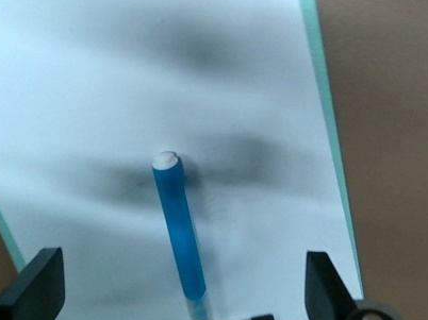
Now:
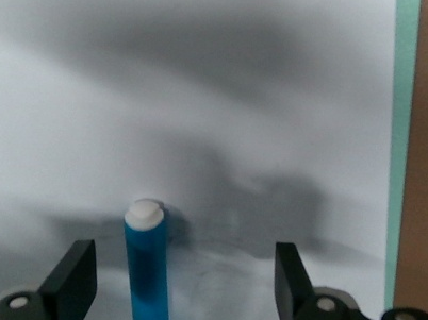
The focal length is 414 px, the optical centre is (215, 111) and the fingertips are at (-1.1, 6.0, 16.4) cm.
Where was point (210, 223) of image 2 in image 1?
[210, 164]
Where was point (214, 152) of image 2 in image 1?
[203, 118]
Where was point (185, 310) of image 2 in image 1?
[205, 226]
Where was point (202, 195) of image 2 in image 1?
[201, 146]
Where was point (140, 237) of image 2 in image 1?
[163, 175]
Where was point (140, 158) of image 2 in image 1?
[155, 123]
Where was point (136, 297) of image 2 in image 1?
[168, 216]
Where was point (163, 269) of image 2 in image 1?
[184, 197]
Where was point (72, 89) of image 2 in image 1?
[103, 80]
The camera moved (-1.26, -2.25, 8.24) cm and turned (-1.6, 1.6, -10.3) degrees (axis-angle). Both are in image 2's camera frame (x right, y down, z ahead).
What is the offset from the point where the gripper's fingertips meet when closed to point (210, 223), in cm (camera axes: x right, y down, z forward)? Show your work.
Match in image 1: (210, 164)
Lens distortion: small
With the camera's turn undone = (210, 164) rotated by (1.6, -1.6, 10.3) degrees = (190, 150)
Shift in y = 150 − 223 = -73 px
Pixels from centre = 150 − 111 = 39 px
Depth = (focal length × move down − pixels from centre × move ahead) ÷ shift = (414 × (-2.25) − 39 × 8.24) ÷ (-73) = (-931.5 − 321.36) ÷ (-73) = -1252.86 ÷ (-73) = 17.2 cm
Right of the camera = (x − centre x) × depth ÷ focal length = (210 − 215) × 17.2 ÷ 414 = -0.2 cm
Down from the camera = (y − centre y) × depth ÷ focal length = (223 − 111) × 17.2 ÷ 414 = 4.7 cm
From the fingertips = (right, down, depth) − fingertips = (-0.2, 4.7, 17.2) − (-1.1, 6.0, 16.4) = (0.9, -1.3, 0.8) cm
Is that point where the fingertips would close? maybe
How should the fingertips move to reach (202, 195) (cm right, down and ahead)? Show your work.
Match in image 1: (201, 146)
Lens distortion: small
With the camera's turn undone = (201, 146) rotated by (1.6, -1.6, 10.3) degrees = (185, 130)
Shift in y = 130 − 195 = -65 px
Pixels from centre = 130 − 111 = 19 px
Depth = (focal length × move down − pixels from centre × move ahead) ÷ shift = (414 × (-2.25) − 19 × 8.24) ÷ (-65) = (-931.5 − 156.56) ÷ (-65) = -1088.06 ÷ (-65) = 16.7 cm
Right of the camera = (x − centre x) × depth ÷ focal length = (202 − 215) × 16.7 ÷ 414 = -0.5 cm
Down from the camera = (y − centre y) × depth ÷ focal length = (195 − 111) × 16.7 ÷ 414 = 3.4 cm
From the fingertips = (right, down, depth) − fingertips = (-0.5, 3.4, 16.7) − (-1.1, 6.0, 16.4) = (0.6, -2.6, 0.3) cm
Is that point where the fingertips would close? no
